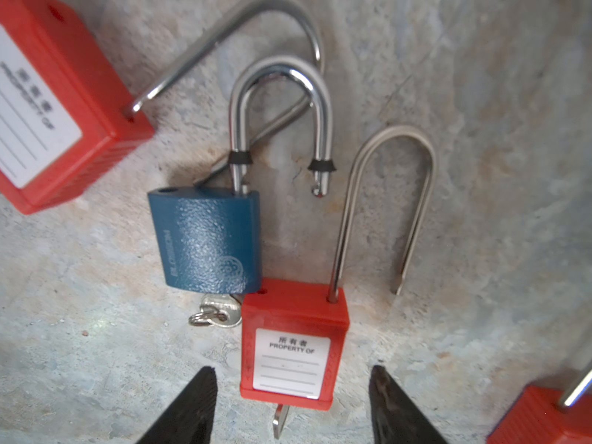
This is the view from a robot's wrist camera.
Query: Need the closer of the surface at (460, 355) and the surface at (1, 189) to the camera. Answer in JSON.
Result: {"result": "surface at (1, 189)"}
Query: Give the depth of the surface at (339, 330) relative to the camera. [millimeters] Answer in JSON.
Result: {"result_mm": 88}
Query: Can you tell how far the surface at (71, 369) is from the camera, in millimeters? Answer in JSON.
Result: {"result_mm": 131}
